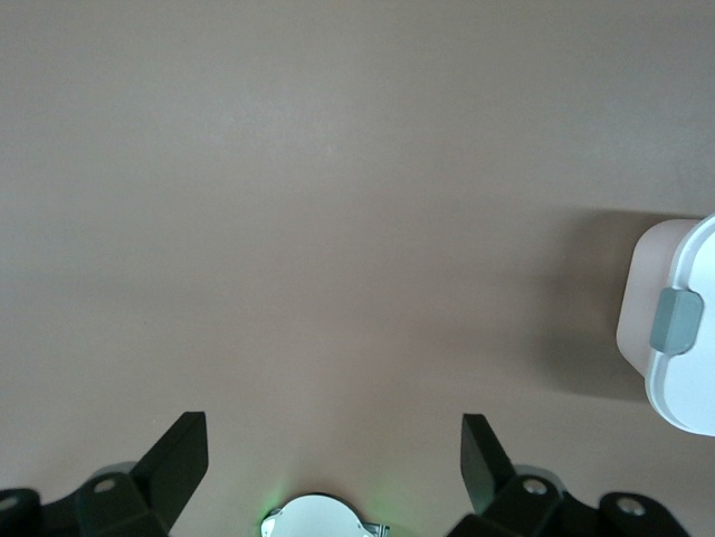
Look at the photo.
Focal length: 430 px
Operator: Tell me the sideways offset of the lid located at x=682, y=368 relative to the end effector. Measure in cm.
Robot: 33.2 cm right.
Operator: How far must the end effector move forward until its tips are level with the lid located at x=682, y=368? Measure in cm.
Robot: 26.3 cm.
